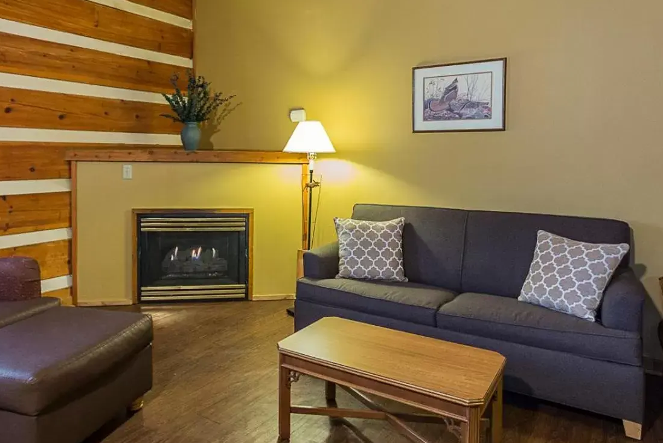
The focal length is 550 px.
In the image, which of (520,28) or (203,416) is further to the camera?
(520,28)

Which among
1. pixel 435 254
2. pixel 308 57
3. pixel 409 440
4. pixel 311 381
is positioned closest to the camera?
pixel 409 440

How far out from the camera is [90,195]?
13.4 feet

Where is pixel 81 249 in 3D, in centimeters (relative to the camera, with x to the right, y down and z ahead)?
(-196, 22, 410)

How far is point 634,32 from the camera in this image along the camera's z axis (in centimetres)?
335

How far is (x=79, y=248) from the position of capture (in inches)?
161

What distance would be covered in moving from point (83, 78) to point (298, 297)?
2.45 meters

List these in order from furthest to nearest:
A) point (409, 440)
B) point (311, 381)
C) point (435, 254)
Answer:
point (435, 254)
point (311, 381)
point (409, 440)

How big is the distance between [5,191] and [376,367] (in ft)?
9.86

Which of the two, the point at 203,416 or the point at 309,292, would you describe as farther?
the point at 309,292

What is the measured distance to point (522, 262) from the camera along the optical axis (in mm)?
3285

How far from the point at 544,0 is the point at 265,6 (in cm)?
228

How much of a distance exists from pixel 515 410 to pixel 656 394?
33.7 inches

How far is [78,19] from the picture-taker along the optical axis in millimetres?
4083

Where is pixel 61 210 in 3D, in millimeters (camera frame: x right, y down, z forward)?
(-2094, -87, 4049)

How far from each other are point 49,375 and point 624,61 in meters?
3.41

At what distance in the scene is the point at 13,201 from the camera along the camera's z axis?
3.69 meters

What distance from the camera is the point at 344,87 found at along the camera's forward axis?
14.7ft

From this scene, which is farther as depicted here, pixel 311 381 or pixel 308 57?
pixel 308 57

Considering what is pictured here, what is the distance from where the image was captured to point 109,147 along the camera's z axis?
4.38 metres

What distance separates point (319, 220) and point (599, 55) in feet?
7.55

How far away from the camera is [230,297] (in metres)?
4.50

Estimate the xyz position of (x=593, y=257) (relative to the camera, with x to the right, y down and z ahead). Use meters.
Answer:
(1.28, 0.19, 2.84)
